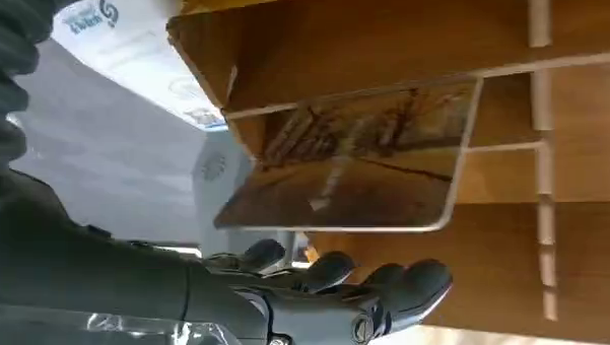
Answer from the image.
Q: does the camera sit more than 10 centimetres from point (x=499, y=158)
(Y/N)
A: Y
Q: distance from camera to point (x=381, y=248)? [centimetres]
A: about 24.8 centimetres
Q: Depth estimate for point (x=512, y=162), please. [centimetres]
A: about 19.8 centimetres
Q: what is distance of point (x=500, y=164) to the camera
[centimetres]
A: about 20.2 centimetres
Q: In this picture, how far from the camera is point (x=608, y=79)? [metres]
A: about 0.148 metres
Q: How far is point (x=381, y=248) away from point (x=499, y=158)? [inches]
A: about 3.3 inches
